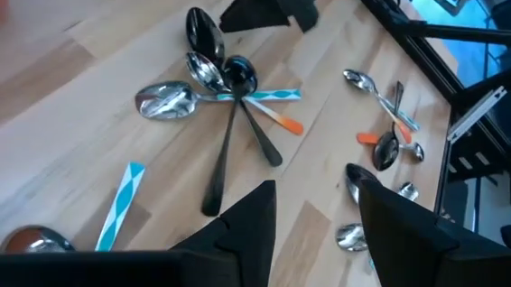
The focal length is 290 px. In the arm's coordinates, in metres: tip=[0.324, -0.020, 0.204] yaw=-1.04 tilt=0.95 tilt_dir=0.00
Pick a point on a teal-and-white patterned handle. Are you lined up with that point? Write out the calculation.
Teal-and-white patterned handle: at (135, 168)
Going straight down, the gripper lands at: (171, 240)
Offset right in the image ≈ -0.043 m
Offset up in the image ≈ 0.058 m
Image right, in the arm's axes = (cos(yaw), sin(yaw)) = (cos(-1.04), sin(-1.04)) = (0.506, -0.862)
Image up, in the arm's axes = (-sin(yaw), cos(yaw)) = (0.862, 0.506)
Move = offset right * image right + offset up * image up = -0.043 * (0.506, -0.862) + 0.058 * (0.862, 0.506) = (0.028, 0.066) m
Goal = tip + move = (0.324, -0.020) + (0.028, 0.066) = (0.352, 0.046) m
Distance to move = sqrt(0.028^2 + 0.066^2) = 0.072 m
Lined up (within 0.02 m)? 0.072 >= 0.02, so no
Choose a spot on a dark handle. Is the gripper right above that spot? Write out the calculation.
Dark handle: at (267, 147)
Going straight down, the gripper lands at: (171, 240)
Offset right in the image ≈ 0.090 m
Offset up in the image ≈ 0.110 m
Image right, in the arm's axes = (cos(yaw), sin(yaw)) = (cos(-1.04), sin(-1.04)) = (0.506, -0.862)
Image up, in the arm's axes = (-sin(yaw), cos(yaw)) = (0.862, 0.506)
Move = offset right * image right + offset up * image up = 0.090 * (0.506, -0.862) + 0.110 * (0.862, 0.506) = (0.140, -0.022) m
Goal = tip + move = (0.324, -0.020) + (0.140, -0.022) = (0.464, -0.042) m
Distance to move = sqrt(0.140^2 + (-0.022)^2) = 0.142 m
Lined up (within 0.02 m)? 0.142 >= 0.02, so no
